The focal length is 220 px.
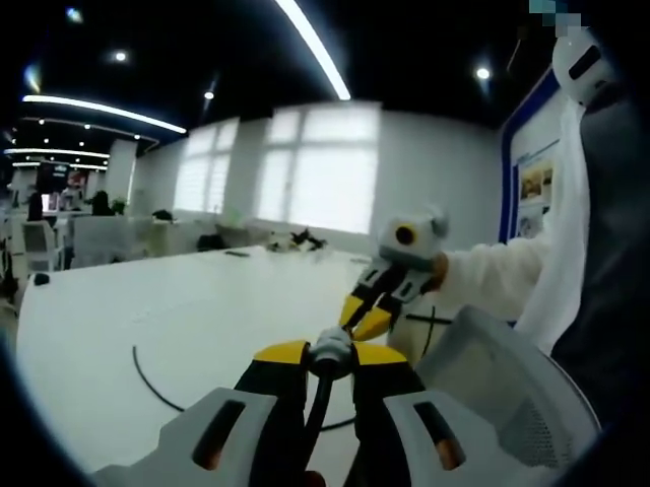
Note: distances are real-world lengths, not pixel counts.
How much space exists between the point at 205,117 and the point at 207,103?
475mm

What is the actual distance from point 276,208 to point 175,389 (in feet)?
8.774

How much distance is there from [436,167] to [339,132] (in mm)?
1270

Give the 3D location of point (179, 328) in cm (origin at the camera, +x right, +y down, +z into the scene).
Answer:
(-37.7, 21.0, 42.0)

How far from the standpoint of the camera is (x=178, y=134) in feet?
10.830

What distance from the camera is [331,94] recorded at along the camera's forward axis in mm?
2445

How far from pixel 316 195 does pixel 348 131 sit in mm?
930

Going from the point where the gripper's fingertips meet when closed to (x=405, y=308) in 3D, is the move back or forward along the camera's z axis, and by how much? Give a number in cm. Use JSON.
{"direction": "forward", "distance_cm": 10.6}

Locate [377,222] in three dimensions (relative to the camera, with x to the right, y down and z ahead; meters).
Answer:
(0.568, -0.264, 2.441)

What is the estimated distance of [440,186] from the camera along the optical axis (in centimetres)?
218.1

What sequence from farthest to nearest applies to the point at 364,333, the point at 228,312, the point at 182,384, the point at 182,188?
1. the point at 182,188
2. the point at 228,312
3. the point at 182,384
4. the point at 364,333

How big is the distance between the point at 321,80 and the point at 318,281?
2.698 m

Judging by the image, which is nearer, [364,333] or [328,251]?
[364,333]

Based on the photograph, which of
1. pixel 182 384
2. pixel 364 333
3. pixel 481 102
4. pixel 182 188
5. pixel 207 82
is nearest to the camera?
pixel 364 333

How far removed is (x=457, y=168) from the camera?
2.091m

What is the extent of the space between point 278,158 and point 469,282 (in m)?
2.879

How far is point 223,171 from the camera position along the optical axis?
2987 millimetres

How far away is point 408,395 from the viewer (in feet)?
0.187

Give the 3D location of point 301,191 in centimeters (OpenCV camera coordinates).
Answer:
(-34.4, -69.0, 266.5)

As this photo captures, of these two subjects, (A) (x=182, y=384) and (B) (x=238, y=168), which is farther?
(B) (x=238, y=168)

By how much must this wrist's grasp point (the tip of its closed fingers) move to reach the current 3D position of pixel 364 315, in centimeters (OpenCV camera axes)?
(3.8, 2.3, 12.5)

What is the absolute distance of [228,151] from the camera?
295.0cm

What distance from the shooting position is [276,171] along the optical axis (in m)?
2.737

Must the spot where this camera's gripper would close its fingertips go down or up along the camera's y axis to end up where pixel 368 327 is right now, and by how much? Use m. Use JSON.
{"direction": "down", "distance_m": 0.024}

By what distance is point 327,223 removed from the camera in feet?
8.551

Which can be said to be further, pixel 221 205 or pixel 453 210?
pixel 221 205

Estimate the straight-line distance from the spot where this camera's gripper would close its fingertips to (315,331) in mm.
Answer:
488
